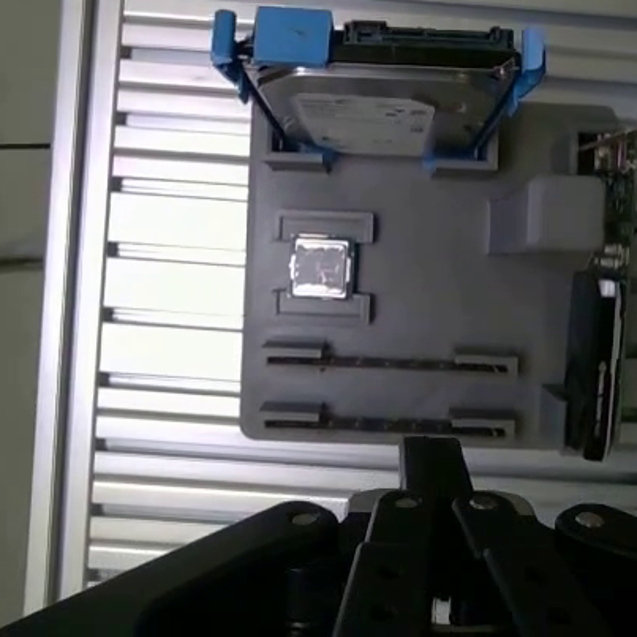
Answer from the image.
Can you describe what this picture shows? A black gripper reaches over a grey fixture board holding computer parts, including a hard drive in a blue bracket and a square processor chip, on a slatted metal surface.
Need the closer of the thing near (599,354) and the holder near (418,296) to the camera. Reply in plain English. The thing near (599,354) is closer.
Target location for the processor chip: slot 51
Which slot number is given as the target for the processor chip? The processor chip should go in slot 51.
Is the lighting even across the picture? No, the metal slats on the left are brightly overexposed while the gripper at the bottom is very dark.
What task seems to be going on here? Handling computer parts with a gripper
